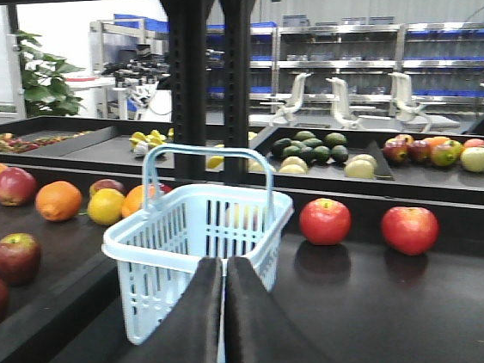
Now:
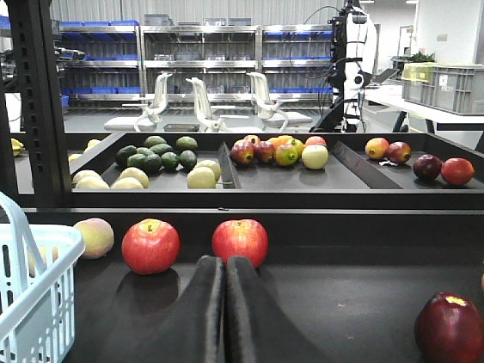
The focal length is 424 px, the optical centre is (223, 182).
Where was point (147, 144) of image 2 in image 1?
[298, 138]
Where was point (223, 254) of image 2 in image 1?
[394, 235]
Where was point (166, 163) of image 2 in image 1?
[318, 155]
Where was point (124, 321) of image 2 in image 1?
[308, 276]
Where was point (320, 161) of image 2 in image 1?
[482, 163]
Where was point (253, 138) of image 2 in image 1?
[406, 138]
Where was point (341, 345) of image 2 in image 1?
out of view
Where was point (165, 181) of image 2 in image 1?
[320, 172]
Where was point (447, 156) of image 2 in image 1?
out of view
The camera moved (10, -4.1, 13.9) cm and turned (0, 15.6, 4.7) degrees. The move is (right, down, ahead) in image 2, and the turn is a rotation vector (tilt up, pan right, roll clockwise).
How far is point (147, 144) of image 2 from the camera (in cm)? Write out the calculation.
Same point in image 1: (298, 138)
Lens distortion: small
Without the rotation = (298, 138) rotated by (0, -15.6, -4.7) degrees = (178, 137)
Disparity in x = 178 − 147 = 31 px
Pixels from centre = 178 − 223 = -45 px
Depth = (focal length × move right − pixels from centre × move ahead) / disparity = (424 × 10 − (-45) × 13.9) / 31 = (4240 − (-625.5)) / 31 = 4865.5 / 31 = 157.0 cm
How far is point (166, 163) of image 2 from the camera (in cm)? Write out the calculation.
Same point in image 1: (318, 155)
Lens distortion: small
Without the rotation = (318, 155) rotated by (0, -15.6, -4.7) degrees = (199, 153)
Disparity in x = 199 − 166 = 33 px
Pixels from centre = 199 − 223 = -24 px
Depth = (focal length × move right − pixels from centre × move ahead) / disparity = (424 × 10 − (-24) × 13.9) / 33 = (4240 − (-333.6)) / 33 = 4573.6 / 33 = 138.6 cm
